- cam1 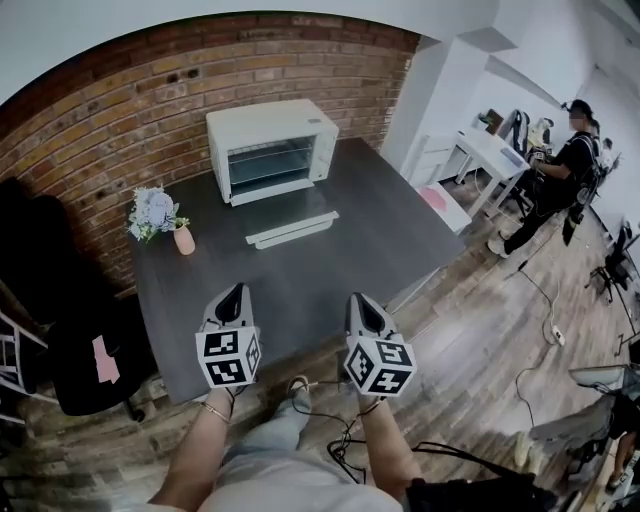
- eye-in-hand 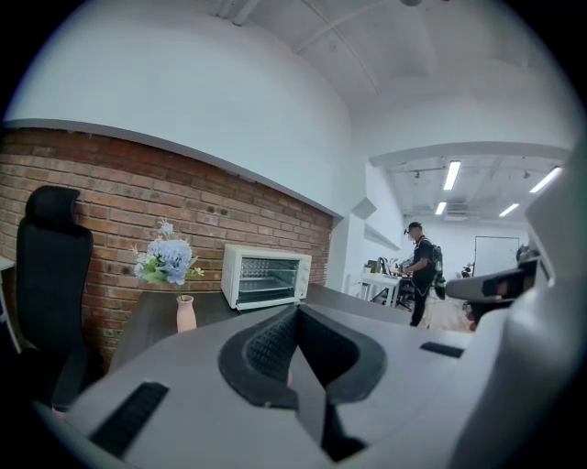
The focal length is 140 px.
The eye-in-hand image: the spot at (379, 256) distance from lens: 2845 mm
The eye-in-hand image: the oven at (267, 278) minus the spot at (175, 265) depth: 652 mm
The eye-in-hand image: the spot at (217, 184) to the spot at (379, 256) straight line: 3260 mm
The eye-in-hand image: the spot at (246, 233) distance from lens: 813 mm
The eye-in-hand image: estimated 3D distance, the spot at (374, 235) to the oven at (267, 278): 2380 mm
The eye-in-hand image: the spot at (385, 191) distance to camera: 2612 mm
